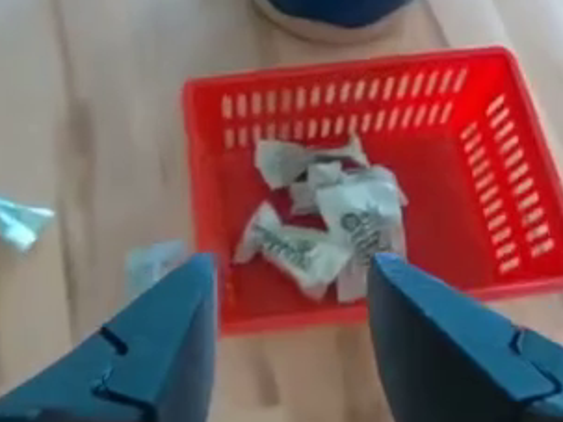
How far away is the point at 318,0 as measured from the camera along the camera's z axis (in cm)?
30.6

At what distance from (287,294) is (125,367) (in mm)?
222

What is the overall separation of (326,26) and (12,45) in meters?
0.178

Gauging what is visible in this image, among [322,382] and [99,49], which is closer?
[322,382]

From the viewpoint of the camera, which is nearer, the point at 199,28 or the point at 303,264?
the point at 303,264

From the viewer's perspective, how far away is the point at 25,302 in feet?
0.927

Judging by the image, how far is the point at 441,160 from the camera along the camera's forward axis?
0.317 m

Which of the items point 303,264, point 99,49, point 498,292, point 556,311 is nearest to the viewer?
point 498,292

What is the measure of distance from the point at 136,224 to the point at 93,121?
0.210 ft

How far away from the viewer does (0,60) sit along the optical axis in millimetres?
329

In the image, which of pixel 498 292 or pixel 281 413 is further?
pixel 281 413

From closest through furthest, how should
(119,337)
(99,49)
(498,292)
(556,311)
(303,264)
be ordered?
(119,337)
(498,292)
(303,264)
(556,311)
(99,49)

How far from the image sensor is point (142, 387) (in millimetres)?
61

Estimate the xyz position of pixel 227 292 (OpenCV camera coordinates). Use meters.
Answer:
(-0.024, 0.035, 0.266)

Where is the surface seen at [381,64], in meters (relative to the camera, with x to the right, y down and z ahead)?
(0.045, -0.066, 0.274)

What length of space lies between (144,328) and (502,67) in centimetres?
25.0

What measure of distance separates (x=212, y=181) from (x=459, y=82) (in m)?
0.127

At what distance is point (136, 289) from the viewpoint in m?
0.284

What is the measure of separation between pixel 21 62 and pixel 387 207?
217 mm

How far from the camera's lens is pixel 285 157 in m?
0.300

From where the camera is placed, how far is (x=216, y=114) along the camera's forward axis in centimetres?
28.1

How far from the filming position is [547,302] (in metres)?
0.297

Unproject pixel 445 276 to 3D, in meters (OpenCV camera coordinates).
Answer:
(0.078, 0.031, 0.295)
